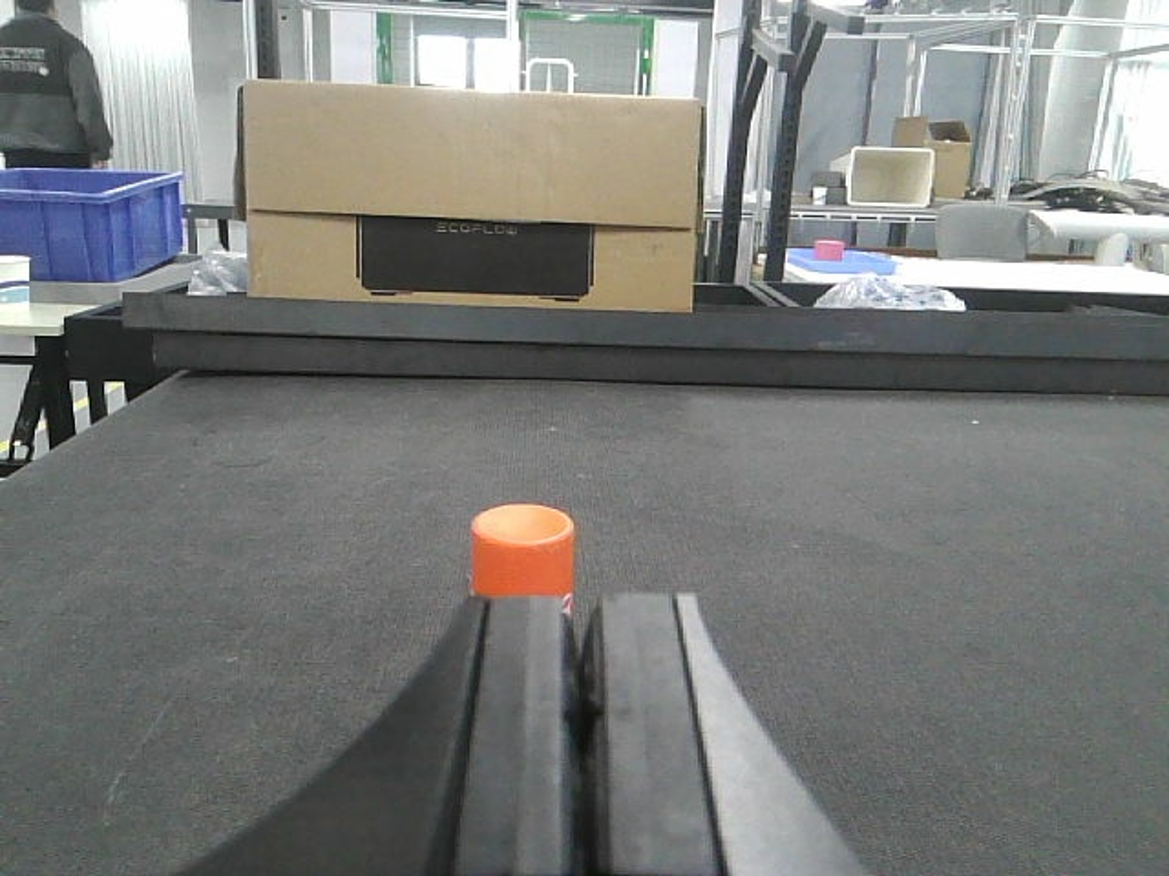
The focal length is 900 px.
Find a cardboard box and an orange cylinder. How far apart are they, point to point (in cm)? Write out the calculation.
Cardboard box: pixel (431, 196), depth ~ 88.4 cm
Orange cylinder: pixel (521, 542), depth ~ 36.0 cm
Gap in the image plane ~ 28.0 cm
Depth gap = 88.4 - 36.0 = 52.4 cm
Straight-line distance = sqrt(gap in the image plane**2 + depth gap**2) = sqrt(28.0**2 + 52.4**2) = 59.4 cm
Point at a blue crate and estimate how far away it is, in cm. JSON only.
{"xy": [92, 227], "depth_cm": 136.4}
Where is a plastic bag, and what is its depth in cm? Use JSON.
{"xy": [874, 292], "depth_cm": 159.2}
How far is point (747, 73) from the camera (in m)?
1.688
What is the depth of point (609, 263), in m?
0.908
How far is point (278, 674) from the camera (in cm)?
40.9
